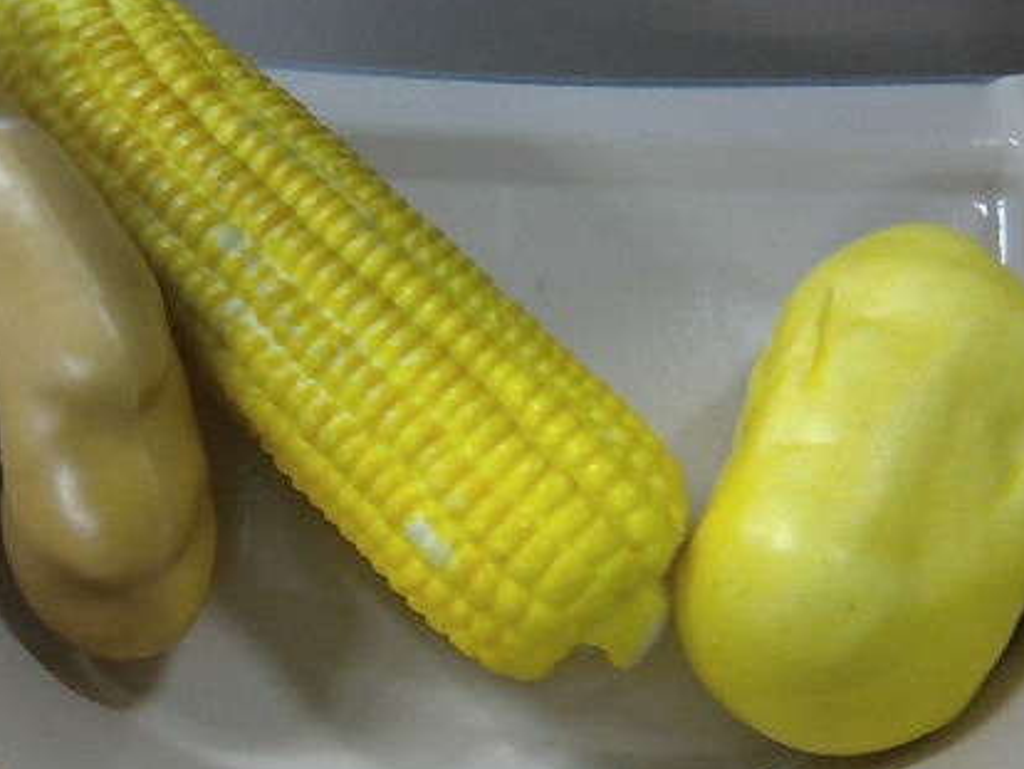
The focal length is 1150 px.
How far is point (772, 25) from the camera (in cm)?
30.4
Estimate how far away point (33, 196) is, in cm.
17.7
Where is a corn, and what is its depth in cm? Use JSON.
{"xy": [508, 493], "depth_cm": 18.4}
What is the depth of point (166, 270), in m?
0.197
